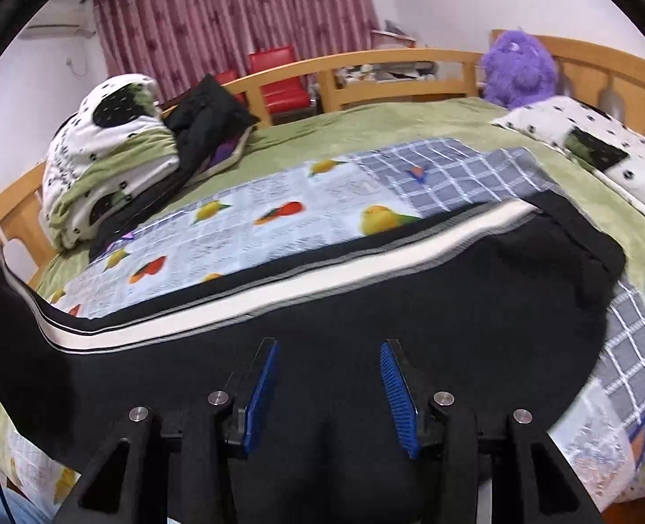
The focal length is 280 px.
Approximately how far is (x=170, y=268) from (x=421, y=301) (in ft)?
1.205

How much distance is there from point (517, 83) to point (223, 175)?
1097 mm

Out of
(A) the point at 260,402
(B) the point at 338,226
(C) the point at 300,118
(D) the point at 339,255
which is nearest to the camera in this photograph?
(A) the point at 260,402

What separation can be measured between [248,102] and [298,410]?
1.048 meters

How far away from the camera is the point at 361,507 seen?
119 mm

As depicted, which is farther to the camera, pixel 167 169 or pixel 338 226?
pixel 167 169

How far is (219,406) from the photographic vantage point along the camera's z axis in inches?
2.71

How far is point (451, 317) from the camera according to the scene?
8.38 inches

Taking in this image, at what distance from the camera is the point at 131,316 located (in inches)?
12.43

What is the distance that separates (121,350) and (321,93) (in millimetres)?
1046

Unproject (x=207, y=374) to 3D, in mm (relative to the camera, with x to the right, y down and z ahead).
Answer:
(-108, 104, 226)

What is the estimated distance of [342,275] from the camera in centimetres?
28.3

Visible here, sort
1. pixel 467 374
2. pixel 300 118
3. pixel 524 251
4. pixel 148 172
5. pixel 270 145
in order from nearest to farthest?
pixel 467 374 < pixel 524 251 < pixel 148 172 < pixel 270 145 < pixel 300 118

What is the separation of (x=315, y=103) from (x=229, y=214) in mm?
1492

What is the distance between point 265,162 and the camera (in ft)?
2.260

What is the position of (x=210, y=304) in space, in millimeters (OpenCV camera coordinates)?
(-130, 48, 297)

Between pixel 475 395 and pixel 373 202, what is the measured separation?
304mm

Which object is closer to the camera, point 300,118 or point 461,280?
point 461,280

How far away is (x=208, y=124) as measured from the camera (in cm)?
67.1

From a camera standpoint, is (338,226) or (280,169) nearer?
(338,226)

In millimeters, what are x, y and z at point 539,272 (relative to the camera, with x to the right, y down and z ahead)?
(198, 7, 195)

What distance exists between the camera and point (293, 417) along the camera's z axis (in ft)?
0.597

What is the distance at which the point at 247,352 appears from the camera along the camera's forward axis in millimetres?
237
